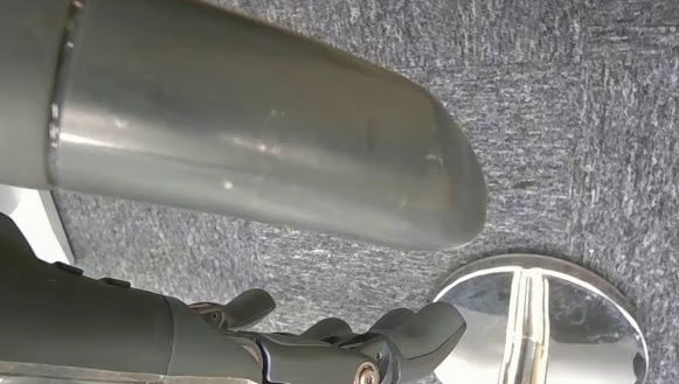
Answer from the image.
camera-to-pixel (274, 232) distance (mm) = 818
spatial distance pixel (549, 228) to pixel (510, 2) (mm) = 283
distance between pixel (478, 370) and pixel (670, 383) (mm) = 252
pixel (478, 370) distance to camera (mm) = 727
